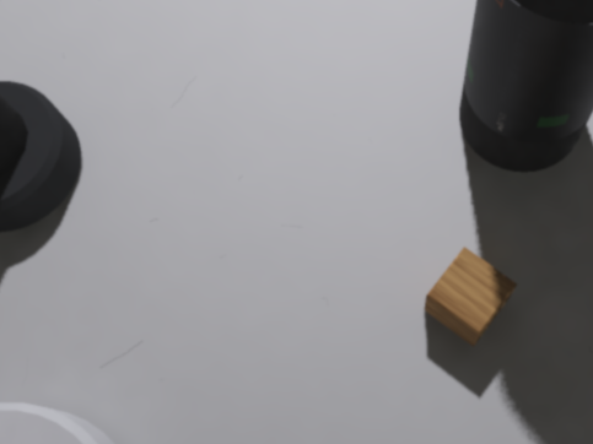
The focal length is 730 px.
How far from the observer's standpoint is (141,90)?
0.478 meters

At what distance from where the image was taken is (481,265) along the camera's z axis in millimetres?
375

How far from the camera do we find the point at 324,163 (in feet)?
1.458

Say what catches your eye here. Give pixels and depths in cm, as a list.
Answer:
- cube (469, 296): 37.1 cm

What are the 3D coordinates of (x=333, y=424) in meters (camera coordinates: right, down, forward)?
(0.020, 0.108, 0.391)

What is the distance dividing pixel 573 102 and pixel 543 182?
0.082 meters

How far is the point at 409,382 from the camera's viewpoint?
39.3cm

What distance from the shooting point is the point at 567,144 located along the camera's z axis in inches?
15.83

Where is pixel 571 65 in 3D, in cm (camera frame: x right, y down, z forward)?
(12.3, -7.0, 31.6)

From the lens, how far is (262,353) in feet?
1.344

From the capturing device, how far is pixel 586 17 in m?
0.282

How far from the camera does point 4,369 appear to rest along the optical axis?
426 mm
